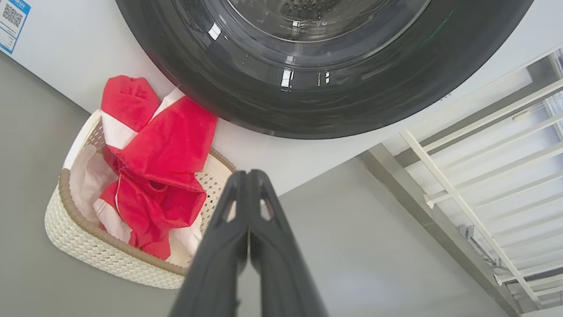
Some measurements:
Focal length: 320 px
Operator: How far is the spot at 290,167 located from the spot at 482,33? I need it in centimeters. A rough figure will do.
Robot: 35 cm.
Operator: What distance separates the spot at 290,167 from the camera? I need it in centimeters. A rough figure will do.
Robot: 60 cm.
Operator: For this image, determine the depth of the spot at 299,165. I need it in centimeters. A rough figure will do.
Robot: 60 cm.
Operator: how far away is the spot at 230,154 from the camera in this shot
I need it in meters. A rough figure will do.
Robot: 0.59 m.
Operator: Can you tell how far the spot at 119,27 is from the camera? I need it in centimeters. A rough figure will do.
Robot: 43 cm.
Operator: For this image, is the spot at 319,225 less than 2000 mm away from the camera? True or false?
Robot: True.
